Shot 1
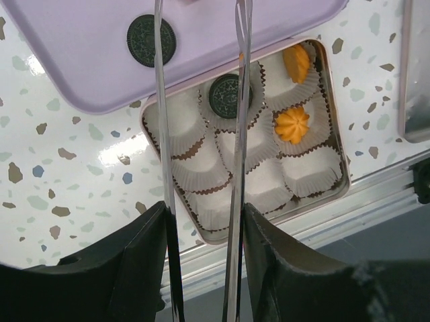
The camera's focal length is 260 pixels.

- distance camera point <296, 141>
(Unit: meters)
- about 0.30 meters
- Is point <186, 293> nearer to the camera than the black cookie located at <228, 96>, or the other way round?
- the black cookie located at <228, 96>
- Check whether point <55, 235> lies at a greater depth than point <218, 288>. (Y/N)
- N
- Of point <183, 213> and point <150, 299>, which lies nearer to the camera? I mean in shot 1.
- point <150, 299>
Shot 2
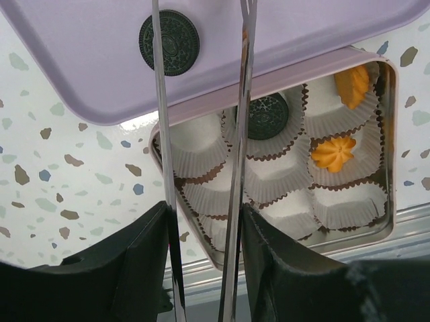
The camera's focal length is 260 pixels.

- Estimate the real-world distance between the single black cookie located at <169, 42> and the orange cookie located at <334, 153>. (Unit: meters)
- about 0.17 meters
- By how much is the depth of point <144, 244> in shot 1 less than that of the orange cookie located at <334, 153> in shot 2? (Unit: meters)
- 0.15 meters
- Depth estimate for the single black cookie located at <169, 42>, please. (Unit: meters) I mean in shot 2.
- about 0.20 meters
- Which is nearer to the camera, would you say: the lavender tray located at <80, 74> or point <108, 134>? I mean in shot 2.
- the lavender tray located at <80, 74>
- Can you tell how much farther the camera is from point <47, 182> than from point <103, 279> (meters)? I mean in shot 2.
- about 0.23 meters
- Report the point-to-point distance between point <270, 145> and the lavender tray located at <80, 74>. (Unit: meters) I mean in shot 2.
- about 0.17 meters
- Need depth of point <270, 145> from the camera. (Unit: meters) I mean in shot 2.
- about 0.23 meters
